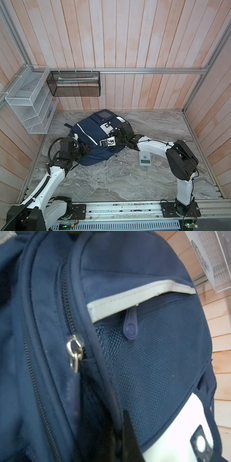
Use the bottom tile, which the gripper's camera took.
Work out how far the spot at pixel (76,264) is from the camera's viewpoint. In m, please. about 0.070 metres
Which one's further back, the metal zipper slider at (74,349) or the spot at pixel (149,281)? the spot at pixel (149,281)
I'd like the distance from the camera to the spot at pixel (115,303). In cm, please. about 7.9 centimetres
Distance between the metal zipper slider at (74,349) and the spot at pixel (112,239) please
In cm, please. about 7.8 centimetres
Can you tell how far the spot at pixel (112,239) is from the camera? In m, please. about 0.091 metres
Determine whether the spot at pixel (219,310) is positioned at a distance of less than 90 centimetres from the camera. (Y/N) Y
